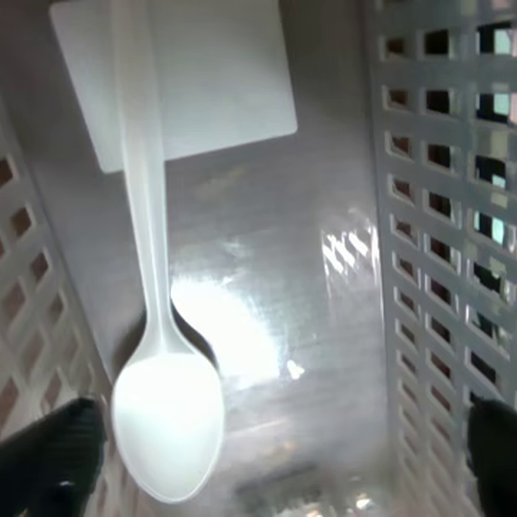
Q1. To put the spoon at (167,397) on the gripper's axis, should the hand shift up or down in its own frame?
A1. down

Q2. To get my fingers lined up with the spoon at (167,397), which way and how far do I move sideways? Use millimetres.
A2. left by 40

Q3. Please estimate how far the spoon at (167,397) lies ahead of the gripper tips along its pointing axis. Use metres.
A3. 0.058

